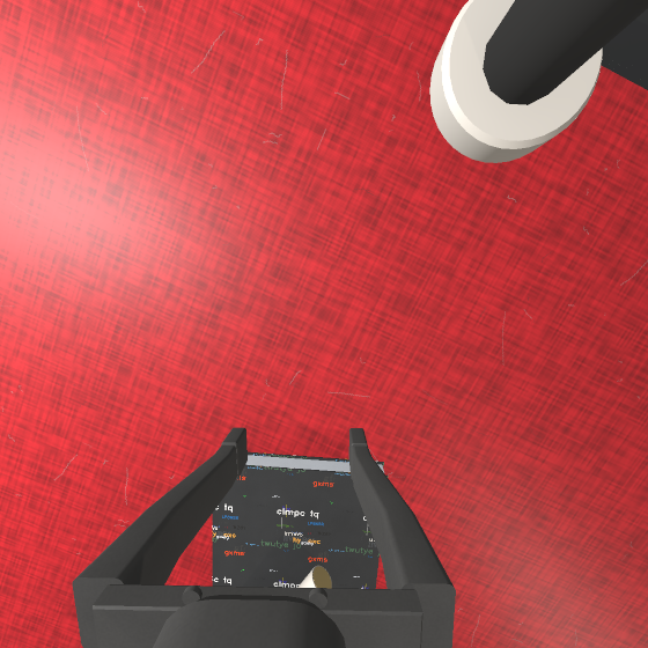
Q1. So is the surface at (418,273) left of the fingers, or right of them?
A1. Right

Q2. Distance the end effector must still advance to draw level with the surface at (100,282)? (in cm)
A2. About 3.3 centimeters

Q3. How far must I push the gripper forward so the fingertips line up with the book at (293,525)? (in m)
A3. About 0.021 meters

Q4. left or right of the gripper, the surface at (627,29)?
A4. Right

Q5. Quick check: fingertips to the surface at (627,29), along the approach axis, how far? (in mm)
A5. About 94 millimeters

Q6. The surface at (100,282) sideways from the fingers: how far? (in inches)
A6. Left: 5.8 inches

